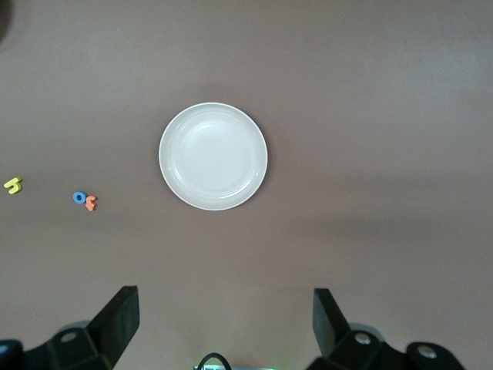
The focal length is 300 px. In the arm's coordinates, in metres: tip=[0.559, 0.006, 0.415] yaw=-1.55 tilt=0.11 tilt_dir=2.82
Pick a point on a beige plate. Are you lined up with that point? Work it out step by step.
Beige plate: at (213, 156)
Going straight down, the gripper lands at: (248, 169)
Gap right in the picture ~ -0.065 m
Gap up in the picture ~ 0.026 m
Picture right, in the arm's axes = (cos(yaw), sin(yaw)) = (cos(-1.55), sin(-1.55)) = (0.021, -1.000)
Picture up, in the arm's axes = (-sin(yaw), cos(yaw)) = (1.000, 0.021)
Move = gap right * picture right + gap up * picture up = -0.065 * (0.021, -1.000) + 0.026 * (1.000, 0.021) = (0.025, 0.066) m
Goal = tip + move = (0.559, 0.006) + (0.025, 0.066) = (0.584, 0.072) m
Distance to move = sqrt(0.025**2 + 0.066**2) = 0.071 m
Lined up (within 0.02 m)? 0.071 >= 0.02, so no
